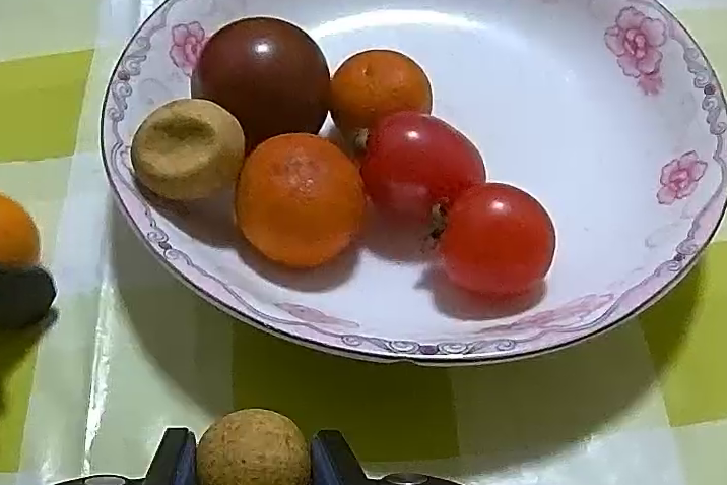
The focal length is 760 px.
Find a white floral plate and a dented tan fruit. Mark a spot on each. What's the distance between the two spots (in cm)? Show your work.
White floral plate: at (610, 38), depth ≈ 22.5 cm
Dented tan fruit: at (186, 147), depth ≈ 18.7 cm
Gap in the image plane ≈ 14.3 cm
Depth gap = 22.5 − 18.7 = 3.8 cm
Distance = √(gap in the image plane² + depth gap²) = √(14.3² + 3.8²) = 14.8 cm
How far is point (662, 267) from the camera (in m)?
0.159
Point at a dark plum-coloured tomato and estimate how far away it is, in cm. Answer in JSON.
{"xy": [260, 77], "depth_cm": 20.1}
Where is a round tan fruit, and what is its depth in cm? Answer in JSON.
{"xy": [251, 468], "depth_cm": 13.5}
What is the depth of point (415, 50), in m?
0.250
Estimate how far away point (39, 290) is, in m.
0.198
